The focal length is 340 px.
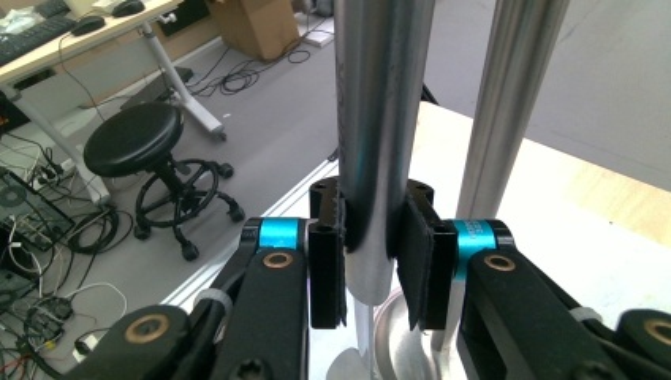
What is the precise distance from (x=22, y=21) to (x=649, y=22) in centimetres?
268.3

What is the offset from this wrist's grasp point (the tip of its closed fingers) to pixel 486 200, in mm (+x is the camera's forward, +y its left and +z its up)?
(37, -57, 3)

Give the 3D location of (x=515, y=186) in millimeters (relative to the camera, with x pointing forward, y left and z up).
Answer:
(465, -244, 5)

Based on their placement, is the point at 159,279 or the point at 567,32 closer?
the point at 159,279

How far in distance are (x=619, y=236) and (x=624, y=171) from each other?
1036 millimetres

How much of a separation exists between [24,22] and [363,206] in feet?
5.50

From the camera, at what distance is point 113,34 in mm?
1131

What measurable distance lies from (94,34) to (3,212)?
74.1cm

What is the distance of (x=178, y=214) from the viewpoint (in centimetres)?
123.4

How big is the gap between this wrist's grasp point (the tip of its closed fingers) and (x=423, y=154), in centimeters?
43.7

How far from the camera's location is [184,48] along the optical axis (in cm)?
231.6

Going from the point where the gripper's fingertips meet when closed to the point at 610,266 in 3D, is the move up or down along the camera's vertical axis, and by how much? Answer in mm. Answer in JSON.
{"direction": "down", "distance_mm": 77}

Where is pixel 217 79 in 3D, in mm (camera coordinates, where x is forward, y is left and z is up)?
(2047, 706, 657)

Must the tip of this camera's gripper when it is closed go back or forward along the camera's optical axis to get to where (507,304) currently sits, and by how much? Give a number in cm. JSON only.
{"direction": "back", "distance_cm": 5.5}

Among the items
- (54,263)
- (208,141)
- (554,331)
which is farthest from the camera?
(208,141)

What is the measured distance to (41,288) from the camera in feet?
4.14

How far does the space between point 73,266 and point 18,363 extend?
34.5cm

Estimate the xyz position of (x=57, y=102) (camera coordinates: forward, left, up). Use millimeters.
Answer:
(1503, 1227, 387)

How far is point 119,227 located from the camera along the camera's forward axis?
1.40m

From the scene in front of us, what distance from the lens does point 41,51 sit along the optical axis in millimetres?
1076

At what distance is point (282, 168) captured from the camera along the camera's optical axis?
148.3 cm

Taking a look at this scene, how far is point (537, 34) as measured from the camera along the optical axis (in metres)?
0.10

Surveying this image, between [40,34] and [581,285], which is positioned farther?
[40,34]

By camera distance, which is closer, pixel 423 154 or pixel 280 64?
pixel 423 154

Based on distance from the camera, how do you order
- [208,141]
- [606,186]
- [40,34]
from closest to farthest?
[606,186] → [40,34] → [208,141]

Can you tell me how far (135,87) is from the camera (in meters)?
2.07

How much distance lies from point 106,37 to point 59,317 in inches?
37.98
